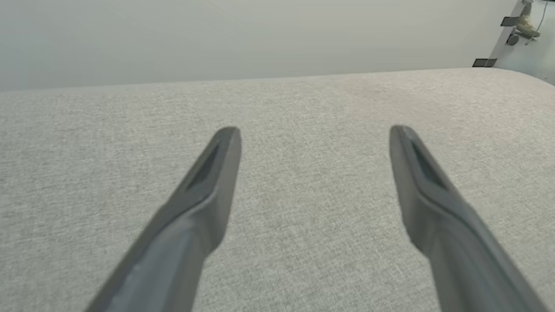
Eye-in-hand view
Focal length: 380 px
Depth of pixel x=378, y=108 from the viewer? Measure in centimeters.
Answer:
Pixel x=378, y=108 sits about 35.4 cm away.
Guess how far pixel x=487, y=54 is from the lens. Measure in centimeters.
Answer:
Close to 74.7 cm.
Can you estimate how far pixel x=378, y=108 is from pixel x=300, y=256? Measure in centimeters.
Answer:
Somewhere around 19.9 cm.
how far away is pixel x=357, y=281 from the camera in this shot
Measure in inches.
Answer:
Approximately 7.7 in.
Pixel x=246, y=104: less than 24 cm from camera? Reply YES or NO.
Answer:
NO.
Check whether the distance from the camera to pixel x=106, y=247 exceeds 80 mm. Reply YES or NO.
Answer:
YES.
